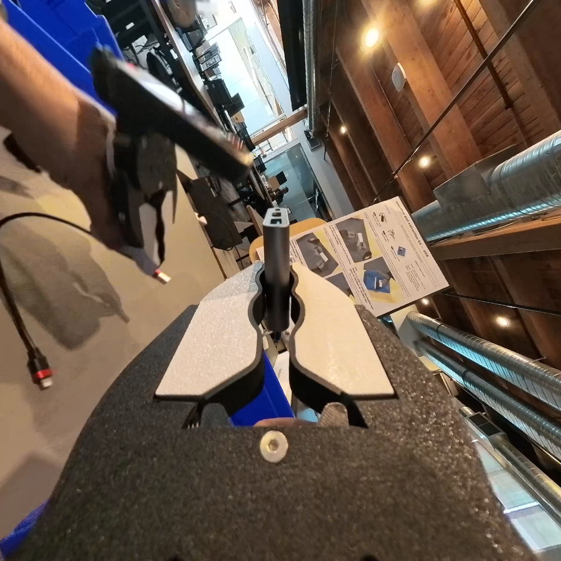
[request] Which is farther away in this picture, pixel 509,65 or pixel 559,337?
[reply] pixel 559,337
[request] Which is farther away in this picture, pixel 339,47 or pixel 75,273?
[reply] pixel 339,47
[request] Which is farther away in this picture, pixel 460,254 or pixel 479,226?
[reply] pixel 460,254
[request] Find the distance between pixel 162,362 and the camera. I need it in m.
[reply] 0.07
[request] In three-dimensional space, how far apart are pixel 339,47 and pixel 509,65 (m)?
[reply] 3.10
